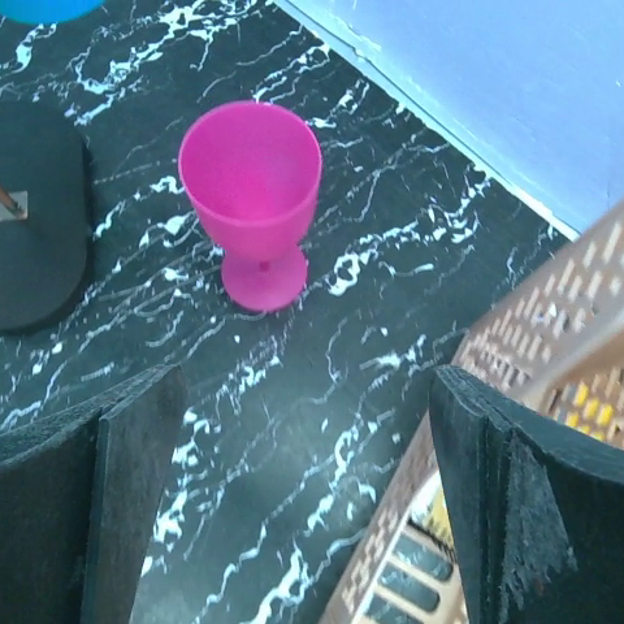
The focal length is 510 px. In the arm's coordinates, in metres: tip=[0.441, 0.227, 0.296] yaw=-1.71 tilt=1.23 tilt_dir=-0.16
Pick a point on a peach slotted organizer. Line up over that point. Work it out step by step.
Peach slotted organizer: pixel (605, 328)
Spot straight below the gripper: (293, 457)
Gap right in the image: about 0.111 m
Gap up in the image: about 0.024 m
Image right, in the arm's axes = (cos(yaw), sin(yaw)) = (cos(-1.71), sin(-1.71)) = (-0.139, -0.990)
Image up, in the arm's axes = (-sin(yaw), cos(yaw)) = (0.990, -0.139)
Move = gap right * image right + gap up * image up = 0.111 * (-0.139, -0.990) + 0.024 * (0.990, -0.139) = (0.008, -0.113) m
Goal = tip + move = (0.441, 0.227) + (0.008, -0.113) = (0.449, 0.114) m
Distance to move = sqrt(0.008^2 + (-0.113)^2) = 0.113 m
Lined up to begin with (within 0.02 m)? 0.113 >= 0.02, so no
